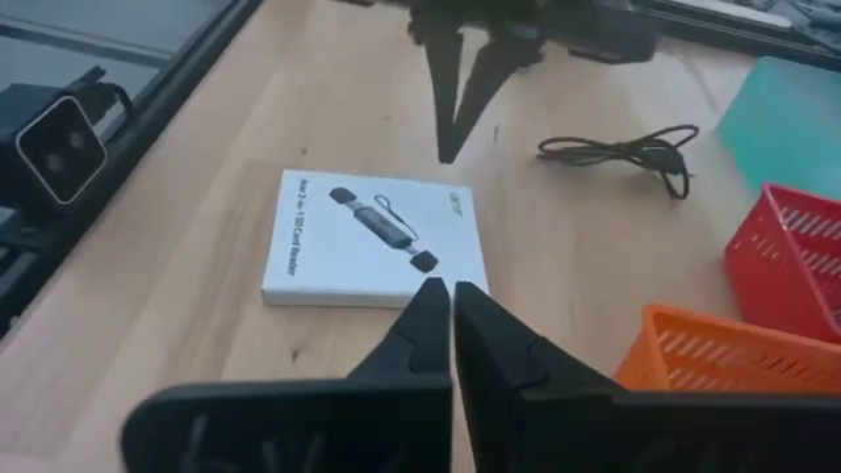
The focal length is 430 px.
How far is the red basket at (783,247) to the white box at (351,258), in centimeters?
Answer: 24.5 cm
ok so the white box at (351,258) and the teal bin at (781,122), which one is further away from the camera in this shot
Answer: The teal bin
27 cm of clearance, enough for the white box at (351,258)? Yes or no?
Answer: Yes
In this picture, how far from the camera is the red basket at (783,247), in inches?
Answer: 9.5 in
